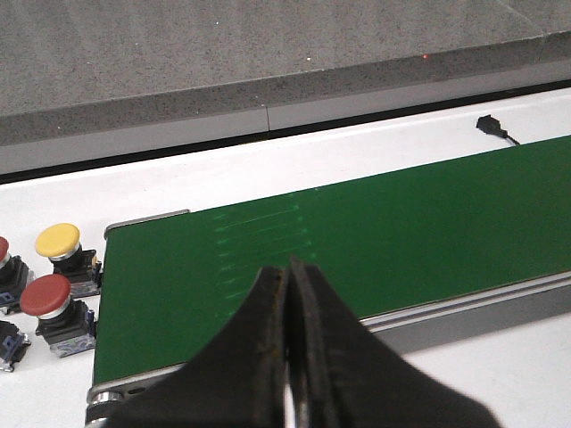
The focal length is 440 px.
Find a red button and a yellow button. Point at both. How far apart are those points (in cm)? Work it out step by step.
Red button: pixel (45, 296), depth: about 34.9 cm
Yellow button: pixel (58, 240), depth: about 39.3 cm
Gap in the image plane: about 4.2 cm
Depth gap = 39.3 - 34.9 = 4.4 cm
Total distance = sqrt(gap in the image plane^2 + depth gap^2) = sqrt(4.2^2 + 4.4^2) = 6.1 cm
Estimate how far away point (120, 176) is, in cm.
56.8
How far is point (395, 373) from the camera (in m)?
0.07
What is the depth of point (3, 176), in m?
0.58
